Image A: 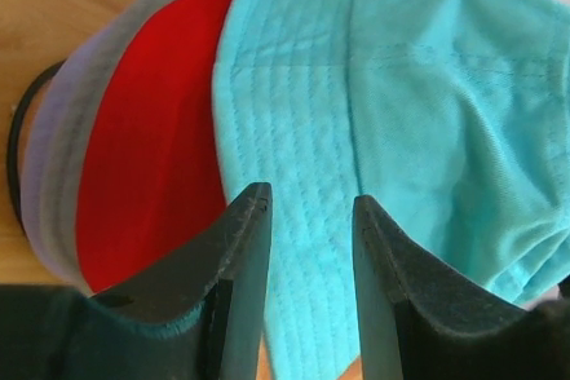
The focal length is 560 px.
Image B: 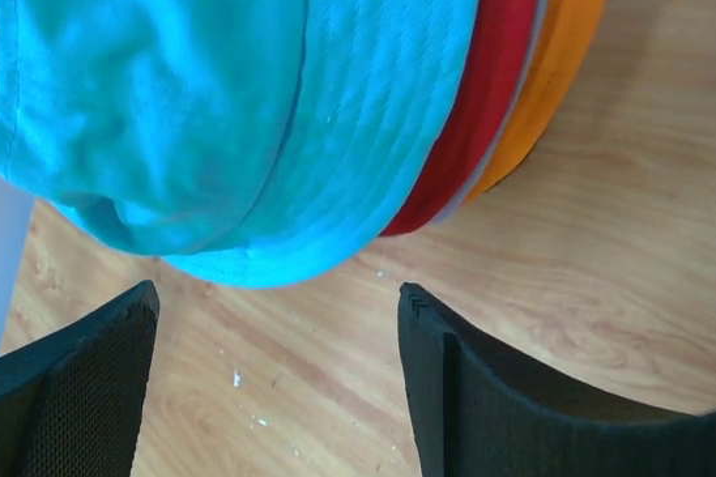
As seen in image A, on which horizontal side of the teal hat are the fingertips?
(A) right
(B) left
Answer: B
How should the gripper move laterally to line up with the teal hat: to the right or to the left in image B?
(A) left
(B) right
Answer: A
